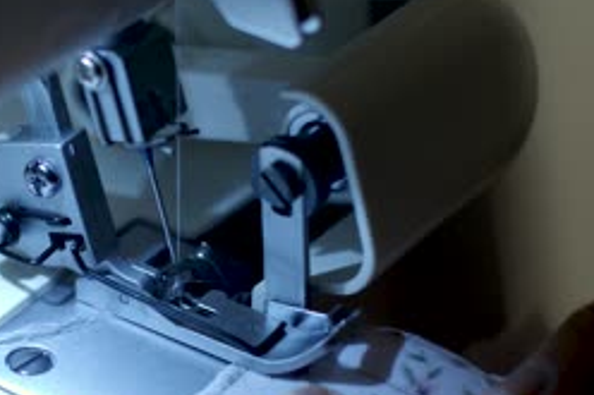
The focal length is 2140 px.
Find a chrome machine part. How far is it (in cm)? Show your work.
Position in the image: (49, 190)
Edge pixels: (37, 82), (58, 266)
Span in the image = √((58 - 37)² + (266 - 82)²) = 185 px
Actual span ≈ 3.4 cm
Distance = focal length · actual span / span in the image = 2140 · 3.4 / 185 = 39.3 cm
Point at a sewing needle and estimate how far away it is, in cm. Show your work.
Position in the image: (159, 204)
Edge pixels: (147, 147), (173, 262)
Span in the image = √((173 - 147)² + (262 - 147)²) = 118 px
Actual span ≈ 2.2 cm
Distance = focal length · actual span / span in the image = 2140 · 2.2 / 118 = 39.9 cm
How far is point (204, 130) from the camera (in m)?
0.436
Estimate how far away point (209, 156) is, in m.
0.438
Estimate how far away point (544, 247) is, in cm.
44.0
